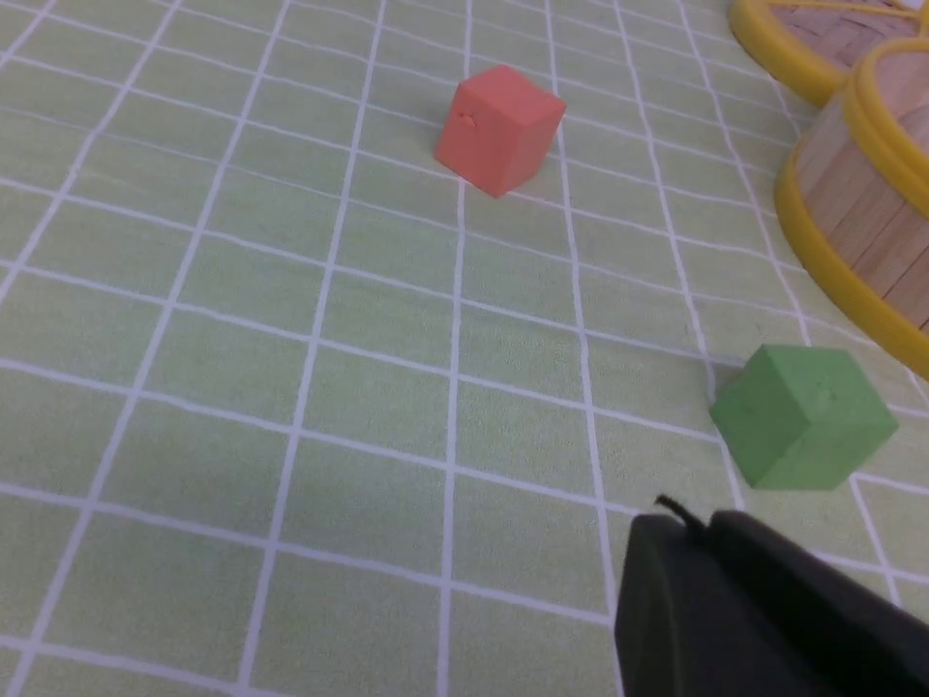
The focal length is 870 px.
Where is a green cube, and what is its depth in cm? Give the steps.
Location: (804, 415)
Opposite edges: (739, 469), (858, 364)
Apparent size = sqrt((858 - 739)^2 + (469 - 364)^2) = 159 px
Actual size: about 5.2 cm
Distance = focal length * actual size / apparent size = 870 * 5.2 / 159 = 28.5 cm
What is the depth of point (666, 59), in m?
0.525
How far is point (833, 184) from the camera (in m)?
0.380
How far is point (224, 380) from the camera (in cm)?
26.1
